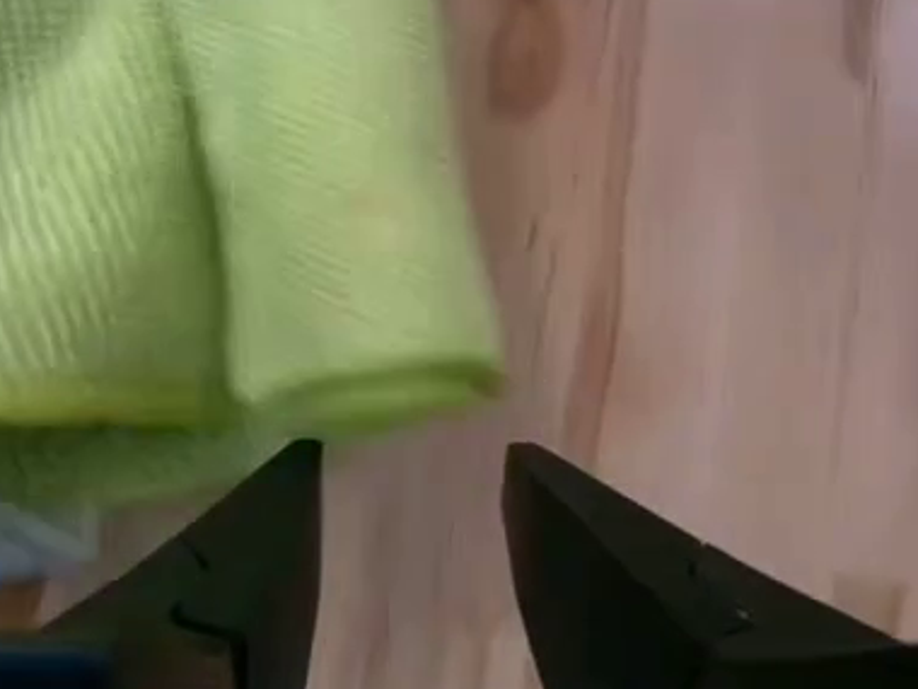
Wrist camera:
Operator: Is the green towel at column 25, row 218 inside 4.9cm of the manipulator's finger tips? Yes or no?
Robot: no
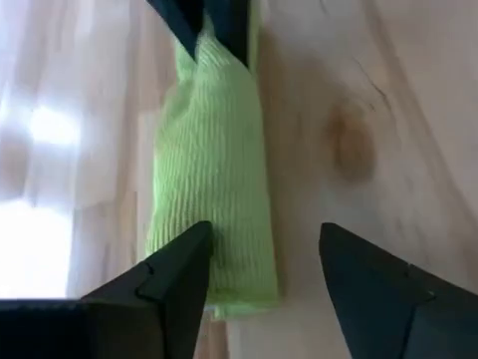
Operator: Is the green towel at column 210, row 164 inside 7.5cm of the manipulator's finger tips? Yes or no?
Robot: yes
